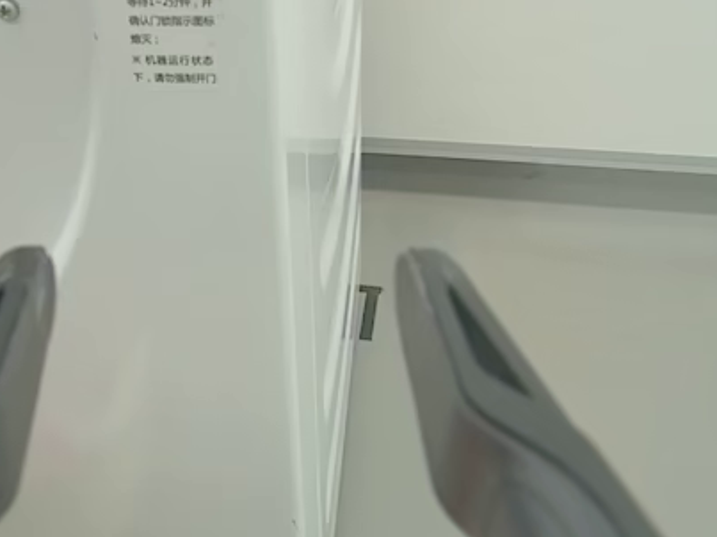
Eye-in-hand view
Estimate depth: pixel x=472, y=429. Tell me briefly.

Pixel x=472, y=429 is at a depth of 83 millimeters.

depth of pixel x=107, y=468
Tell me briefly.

Seen from the camera, pixel x=107, y=468 lies at a depth of 385 millimeters.

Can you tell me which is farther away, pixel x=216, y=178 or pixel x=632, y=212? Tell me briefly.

Between pixel x=632, y=212 and pixel x=216, y=178, the one that lies farther from the camera is pixel x=632, y=212.

